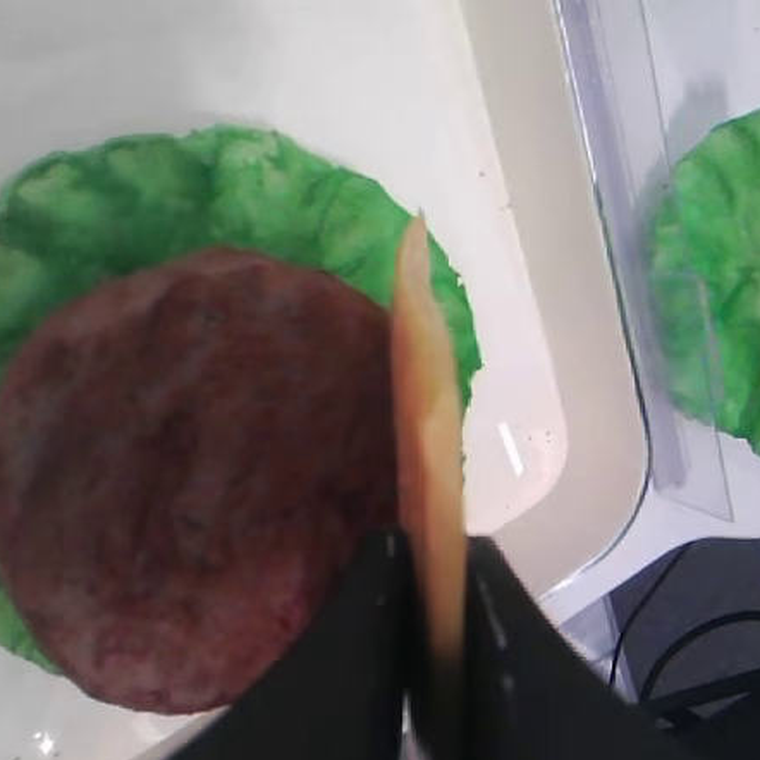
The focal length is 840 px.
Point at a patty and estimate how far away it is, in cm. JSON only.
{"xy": [186, 468], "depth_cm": 14.5}
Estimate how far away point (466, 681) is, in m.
0.095
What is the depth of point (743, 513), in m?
0.298
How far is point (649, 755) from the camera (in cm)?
6.7
